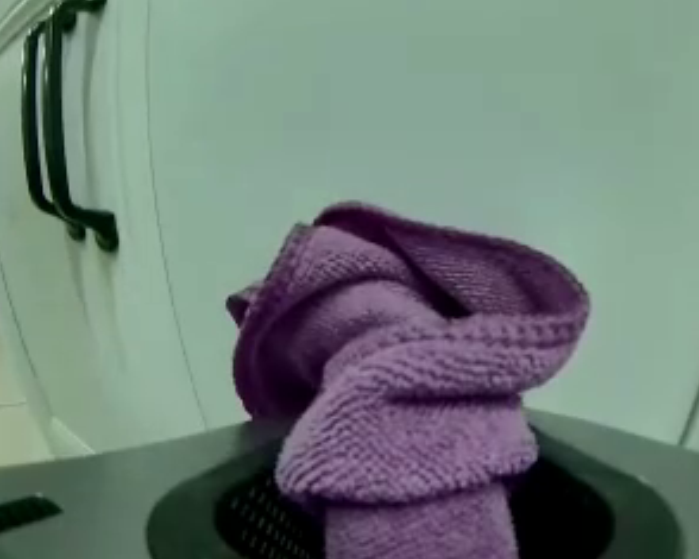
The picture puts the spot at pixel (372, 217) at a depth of 96 mm.
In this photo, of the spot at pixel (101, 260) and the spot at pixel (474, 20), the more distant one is the spot at pixel (101, 260).
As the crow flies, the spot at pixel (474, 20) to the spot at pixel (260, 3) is 65 mm.
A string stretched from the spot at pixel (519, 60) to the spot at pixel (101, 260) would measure 191 mm.
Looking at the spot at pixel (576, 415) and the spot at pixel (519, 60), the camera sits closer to the spot at pixel (519, 60).
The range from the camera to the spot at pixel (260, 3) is 89 mm.
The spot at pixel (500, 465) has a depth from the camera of 57 mm.
